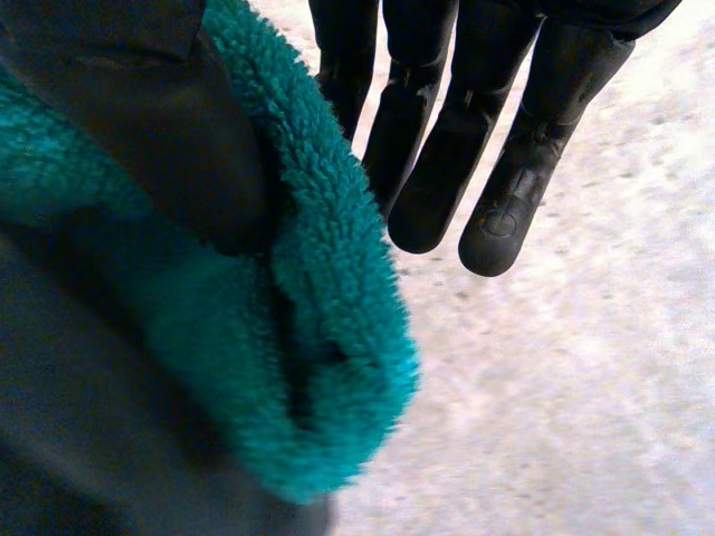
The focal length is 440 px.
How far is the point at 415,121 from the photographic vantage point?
139mm

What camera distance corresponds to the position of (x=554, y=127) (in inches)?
4.81

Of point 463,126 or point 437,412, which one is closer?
point 463,126

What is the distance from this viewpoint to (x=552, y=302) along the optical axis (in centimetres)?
52.5

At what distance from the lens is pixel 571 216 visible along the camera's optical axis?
51.9 centimetres

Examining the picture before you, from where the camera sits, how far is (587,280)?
1.719ft

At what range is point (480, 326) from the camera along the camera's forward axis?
52.6 centimetres

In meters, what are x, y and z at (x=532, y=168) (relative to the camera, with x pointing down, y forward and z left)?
(-0.027, 0.125, -0.051)

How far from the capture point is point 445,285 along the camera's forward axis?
523mm

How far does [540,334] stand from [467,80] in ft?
1.525

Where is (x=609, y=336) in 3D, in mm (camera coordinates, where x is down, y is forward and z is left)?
(87, 527, -309)

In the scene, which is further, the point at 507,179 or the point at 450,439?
the point at 450,439

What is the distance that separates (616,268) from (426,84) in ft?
1.601

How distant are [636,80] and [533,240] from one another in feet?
0.729

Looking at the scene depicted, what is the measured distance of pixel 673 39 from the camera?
0.509 meters

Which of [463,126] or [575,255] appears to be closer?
[463,126]

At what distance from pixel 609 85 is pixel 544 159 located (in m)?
0.493

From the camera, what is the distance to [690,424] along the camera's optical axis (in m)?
0.534

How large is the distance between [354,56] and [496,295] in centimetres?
43.8

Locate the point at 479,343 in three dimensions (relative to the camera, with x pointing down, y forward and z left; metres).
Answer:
(0.095, 0.527, -0.151)

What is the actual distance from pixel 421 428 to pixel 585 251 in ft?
0.949
